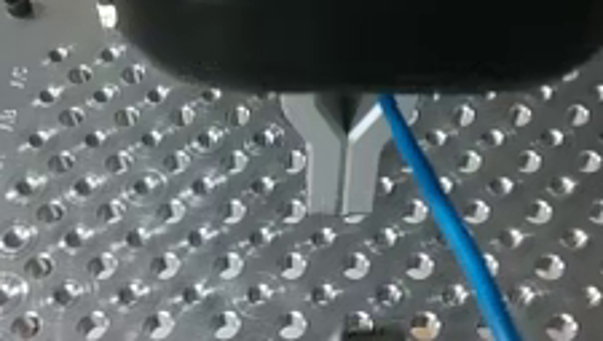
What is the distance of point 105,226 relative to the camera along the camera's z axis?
0.266m

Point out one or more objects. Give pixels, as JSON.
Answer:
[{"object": "cable", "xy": [454, 248]}]

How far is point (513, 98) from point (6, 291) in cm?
18.5

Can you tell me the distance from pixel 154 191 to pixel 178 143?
2.0cm

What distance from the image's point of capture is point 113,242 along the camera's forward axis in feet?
0.861

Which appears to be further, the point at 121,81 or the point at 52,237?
the point at 121,81

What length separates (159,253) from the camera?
26.0 cm

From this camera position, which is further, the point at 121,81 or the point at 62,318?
the point at 121,81

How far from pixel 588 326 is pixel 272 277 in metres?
0.096

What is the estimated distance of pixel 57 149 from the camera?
284 mm

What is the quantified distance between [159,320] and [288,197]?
58 millimetres

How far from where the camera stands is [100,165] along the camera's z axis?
0.918 ft

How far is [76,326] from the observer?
247mm

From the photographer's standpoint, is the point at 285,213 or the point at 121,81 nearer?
the point at 285,213

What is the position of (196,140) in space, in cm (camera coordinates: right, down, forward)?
(-3.7, -1.0, 28.6)

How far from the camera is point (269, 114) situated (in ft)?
0.960

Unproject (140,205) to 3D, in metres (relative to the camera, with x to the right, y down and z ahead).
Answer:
(-0.054, 0.012, 0.270)

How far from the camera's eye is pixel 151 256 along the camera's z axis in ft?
0.851
